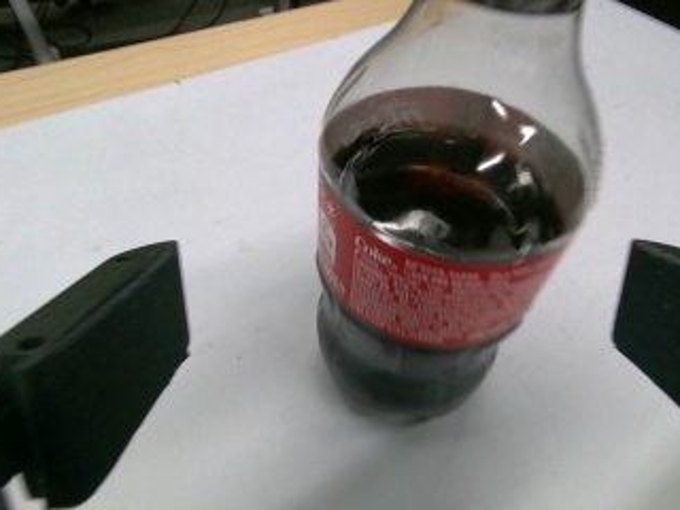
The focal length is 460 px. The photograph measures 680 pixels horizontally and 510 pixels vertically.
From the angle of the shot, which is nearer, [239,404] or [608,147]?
[239,404]

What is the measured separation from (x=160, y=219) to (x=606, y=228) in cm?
21.8

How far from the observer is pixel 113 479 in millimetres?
150

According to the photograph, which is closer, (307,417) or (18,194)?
(307,417)

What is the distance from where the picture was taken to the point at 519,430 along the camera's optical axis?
161mm

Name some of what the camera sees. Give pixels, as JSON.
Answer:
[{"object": "bottle", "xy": [451, 245]}]

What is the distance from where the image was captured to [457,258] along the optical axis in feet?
0.32

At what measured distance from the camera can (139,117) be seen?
0.879 ft

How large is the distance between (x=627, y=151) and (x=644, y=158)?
1.0 centimetres

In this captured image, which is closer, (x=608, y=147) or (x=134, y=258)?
(x=134, y=258)

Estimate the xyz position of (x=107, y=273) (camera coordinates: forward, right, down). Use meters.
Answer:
(0.082, -0.040, 0.003)

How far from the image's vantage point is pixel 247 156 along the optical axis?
25.0 centimetres

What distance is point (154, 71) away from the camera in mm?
330

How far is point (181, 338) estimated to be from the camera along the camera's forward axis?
9.4cm

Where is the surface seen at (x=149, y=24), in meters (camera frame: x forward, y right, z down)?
(1.590, -0.638, -0.777)

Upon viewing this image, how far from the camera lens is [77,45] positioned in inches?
58.59

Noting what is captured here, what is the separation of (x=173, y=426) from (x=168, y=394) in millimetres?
12

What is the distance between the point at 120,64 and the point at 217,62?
0.222 ft
